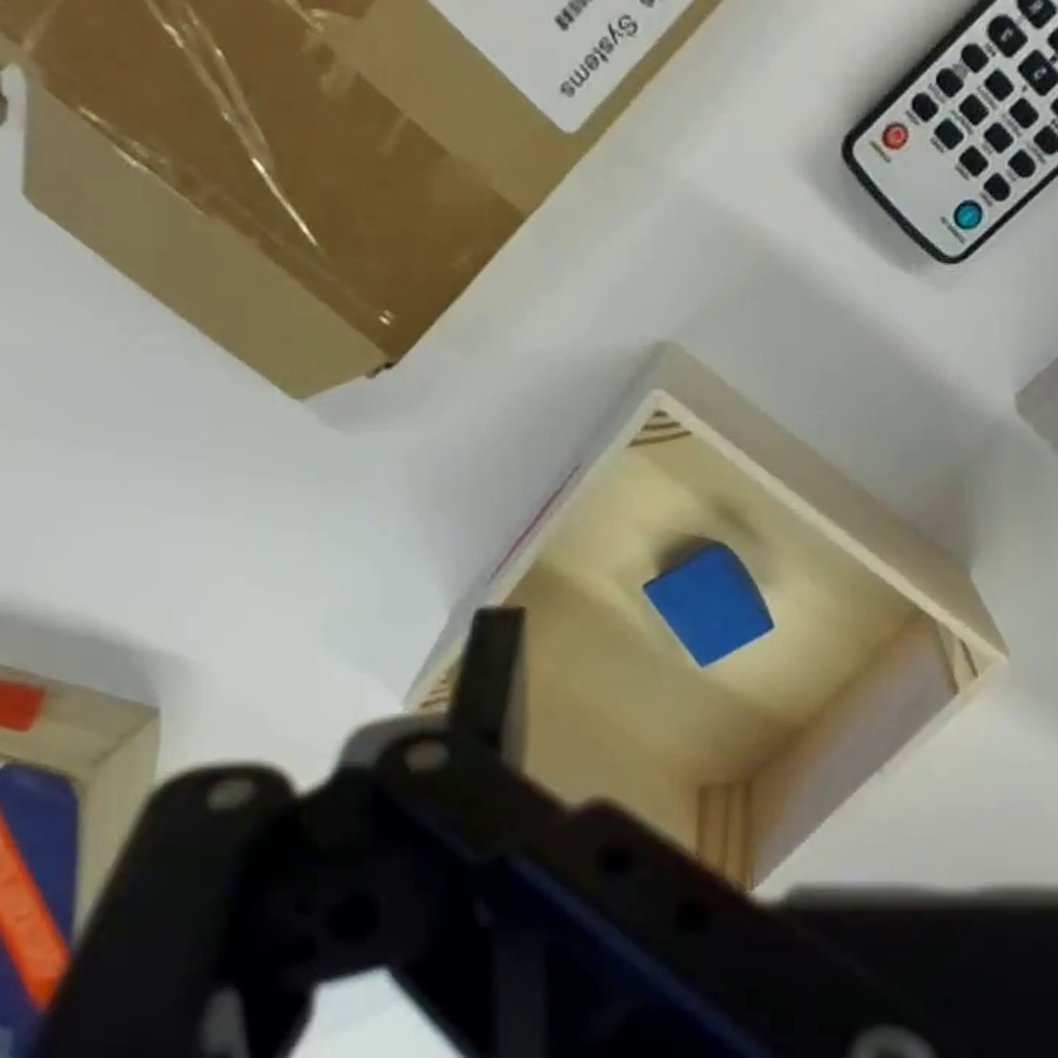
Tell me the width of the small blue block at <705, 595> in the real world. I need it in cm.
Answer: around 3.2cm
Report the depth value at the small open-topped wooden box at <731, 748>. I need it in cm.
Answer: around 40.9cm
